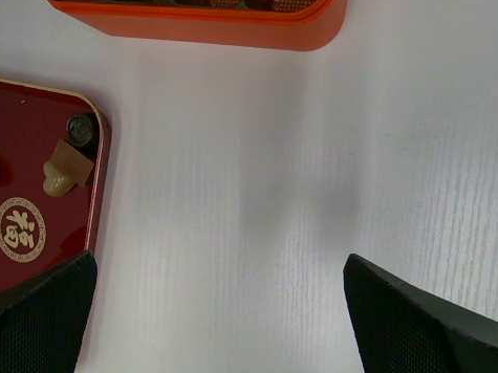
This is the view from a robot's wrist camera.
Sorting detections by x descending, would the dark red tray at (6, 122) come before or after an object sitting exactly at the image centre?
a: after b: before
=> a
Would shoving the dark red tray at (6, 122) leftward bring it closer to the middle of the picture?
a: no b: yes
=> a
